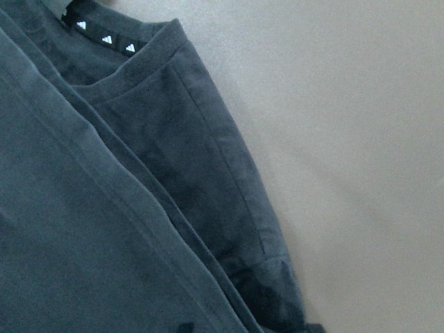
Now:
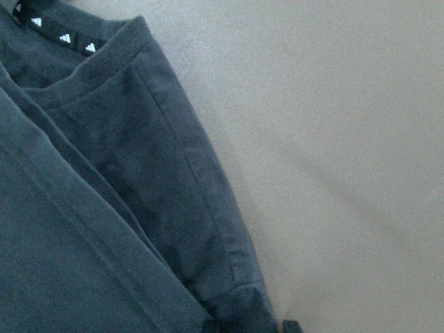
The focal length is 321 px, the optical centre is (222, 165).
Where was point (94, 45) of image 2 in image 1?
[134, 46]
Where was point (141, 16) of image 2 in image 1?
[176, 19]
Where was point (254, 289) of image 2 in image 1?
[281, 261]
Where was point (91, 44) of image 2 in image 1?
[131, 45]
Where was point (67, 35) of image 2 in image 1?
[109, 37]
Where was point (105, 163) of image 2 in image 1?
[146, 152]
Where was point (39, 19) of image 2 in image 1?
[84, 23]
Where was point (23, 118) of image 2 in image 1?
[73, 113]
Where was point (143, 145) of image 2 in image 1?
[180, 135]
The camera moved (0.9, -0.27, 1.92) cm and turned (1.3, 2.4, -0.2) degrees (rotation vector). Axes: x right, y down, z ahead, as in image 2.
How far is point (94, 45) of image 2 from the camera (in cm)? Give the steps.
Same point in image 1: (134, 46)
Lens distortion: small
With the camera's turn undone = (134, 46) rotated by (-1.3, -2.4, 0.2) degrees = (121, 52)
Parallax in x = 121 - 94 = 27 px
Pixels from centre = 121 - 222 = -101 px
Depth = (focal length × move right - pixels from centre × move ahead) / parallax = (321 × 0.9 - (-101) × 1.92) / 27 = (288.9 - (-193.92)) / 27 = 482.82 / 27 = 17.9 cm
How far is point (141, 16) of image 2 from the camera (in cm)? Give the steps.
Same point in image 1: (176, 19)
Lens distortion: small
With the camera's turn undone = (176, 19) rotated by (-1.3, -2.4, 0.2) degrees = (163, 27)
Parallax in x = 163 - 141 = 22 px
Pixels from centre = 163 - 222 = -59 px
Depth = (focal length × move right - pixels from centre × move ahead) / parallax = (321 × 0.9 - (-59) × 1.92) / 22 = (288.9 - (-113.28)) / 22 = 402.18 / 22 = 18.3 cm
